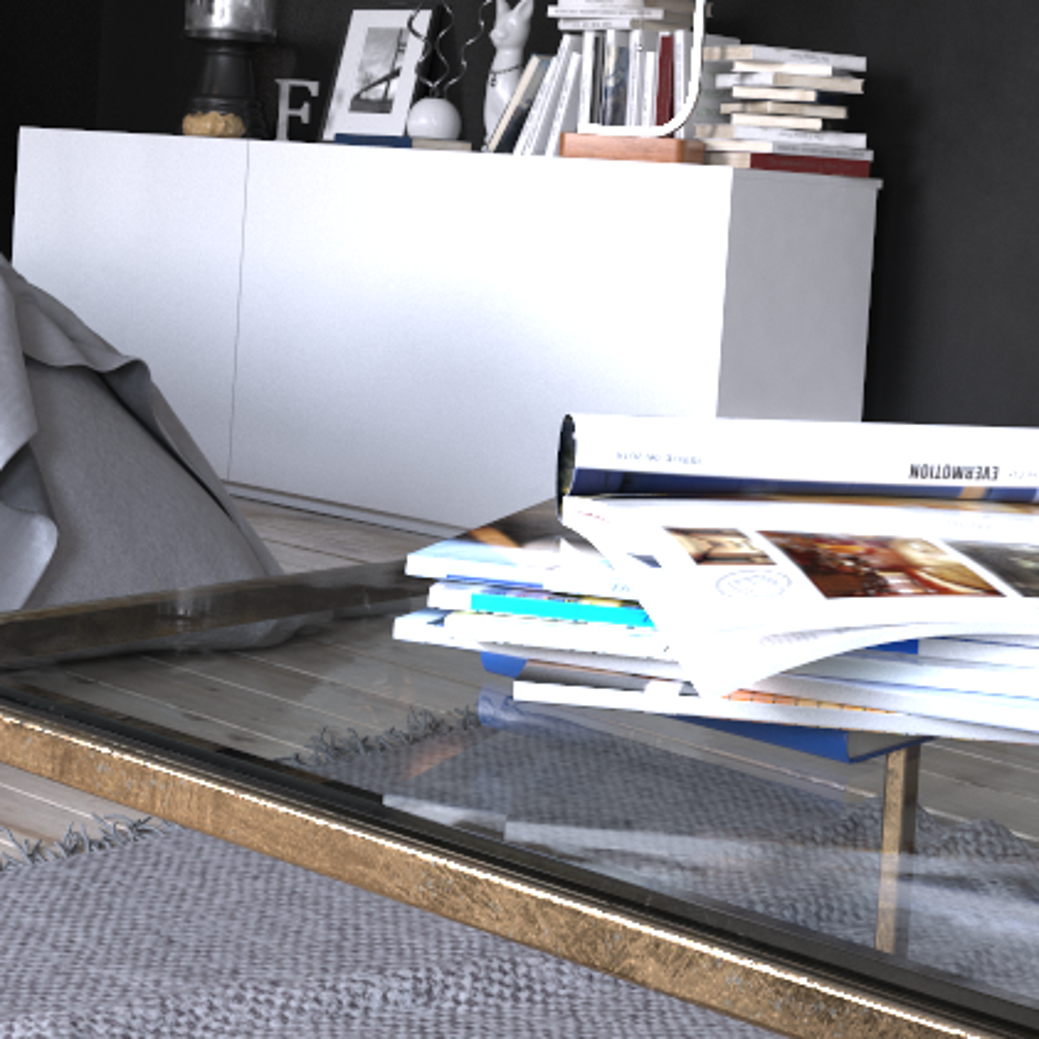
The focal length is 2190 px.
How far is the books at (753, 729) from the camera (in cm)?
114.1
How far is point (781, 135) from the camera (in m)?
4.863
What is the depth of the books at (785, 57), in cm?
487.1
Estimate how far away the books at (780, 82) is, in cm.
488.1
